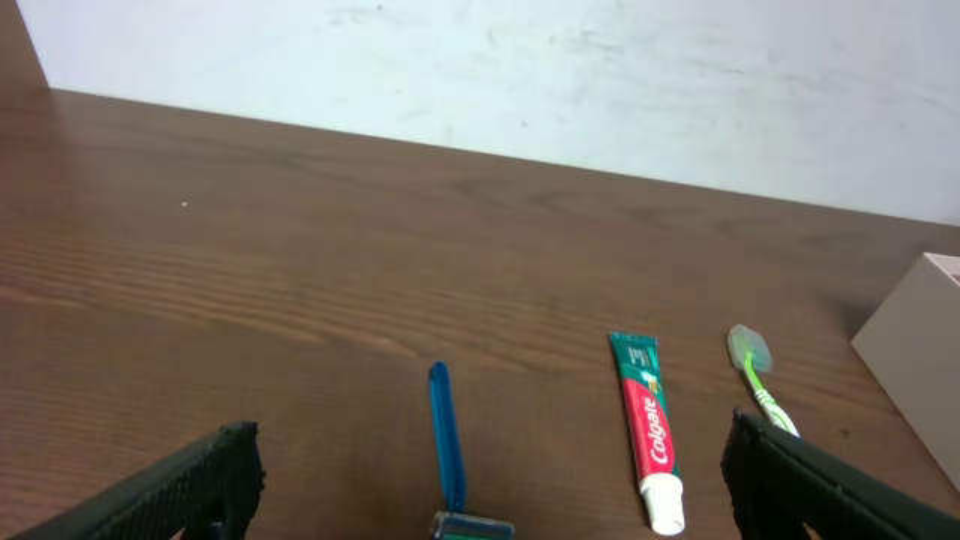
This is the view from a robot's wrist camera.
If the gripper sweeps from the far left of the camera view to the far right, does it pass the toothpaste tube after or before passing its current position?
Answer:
after
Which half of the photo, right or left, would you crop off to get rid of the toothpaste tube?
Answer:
right
